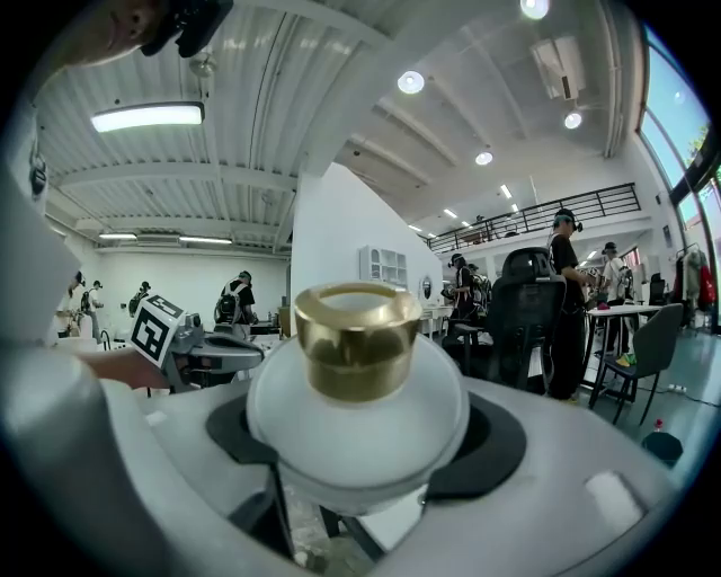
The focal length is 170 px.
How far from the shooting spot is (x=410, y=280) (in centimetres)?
342.0

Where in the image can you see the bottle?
(357, 396)

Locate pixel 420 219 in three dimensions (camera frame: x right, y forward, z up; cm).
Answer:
(243.0, 616.5, 268.3)

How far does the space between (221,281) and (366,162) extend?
5.448m

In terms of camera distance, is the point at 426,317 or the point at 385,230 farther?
the point at 385,230

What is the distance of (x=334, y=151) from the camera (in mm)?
1250

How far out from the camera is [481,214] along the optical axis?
204.79 inches

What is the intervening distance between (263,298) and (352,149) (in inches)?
191.23

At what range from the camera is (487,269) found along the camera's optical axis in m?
4.467

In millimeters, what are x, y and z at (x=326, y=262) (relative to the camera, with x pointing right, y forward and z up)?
(-465, 2353, 360)

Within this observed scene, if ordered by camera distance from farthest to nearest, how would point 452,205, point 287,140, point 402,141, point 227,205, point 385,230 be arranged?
1. point 452,205
2. point 402,141
3. point 385,230
4. point 227,205
5. point 287,140

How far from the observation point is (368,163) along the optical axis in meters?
4.827

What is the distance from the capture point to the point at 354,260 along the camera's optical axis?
2660mm

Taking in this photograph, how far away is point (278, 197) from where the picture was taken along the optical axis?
2.202m

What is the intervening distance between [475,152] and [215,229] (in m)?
7.383

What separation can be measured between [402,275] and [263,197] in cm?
265.1

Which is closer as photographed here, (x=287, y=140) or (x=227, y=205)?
(x=287, y=140)

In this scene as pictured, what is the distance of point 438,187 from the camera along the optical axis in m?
5.399

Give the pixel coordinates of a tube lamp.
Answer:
(148,116)
